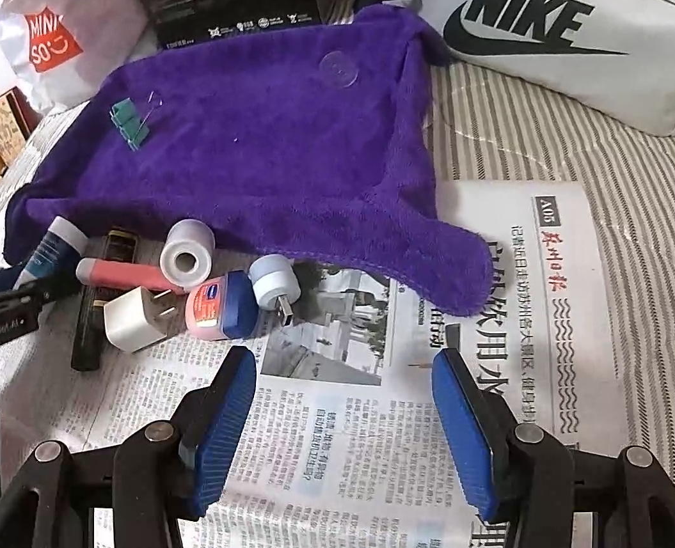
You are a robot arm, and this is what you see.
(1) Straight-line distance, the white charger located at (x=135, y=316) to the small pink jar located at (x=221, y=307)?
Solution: About 2.1 inches apart.
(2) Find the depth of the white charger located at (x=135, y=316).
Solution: Close to 7.6 inches.
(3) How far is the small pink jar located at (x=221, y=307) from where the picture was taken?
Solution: Roughly 7.6 inches from the viewpoint.
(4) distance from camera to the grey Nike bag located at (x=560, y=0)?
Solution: Estimated at 7.2 inches.
